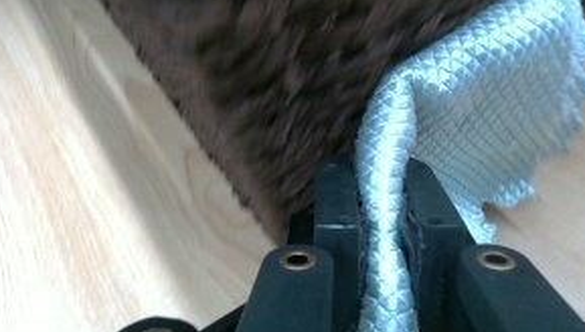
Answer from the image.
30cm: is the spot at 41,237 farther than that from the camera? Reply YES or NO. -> NO
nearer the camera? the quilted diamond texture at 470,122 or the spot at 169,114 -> quilted diamond texture at 470,122
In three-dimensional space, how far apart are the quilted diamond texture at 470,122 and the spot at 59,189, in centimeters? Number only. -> 15.9
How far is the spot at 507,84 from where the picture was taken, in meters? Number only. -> 0.102
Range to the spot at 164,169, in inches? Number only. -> 7.2
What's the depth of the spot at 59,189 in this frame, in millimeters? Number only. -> 184
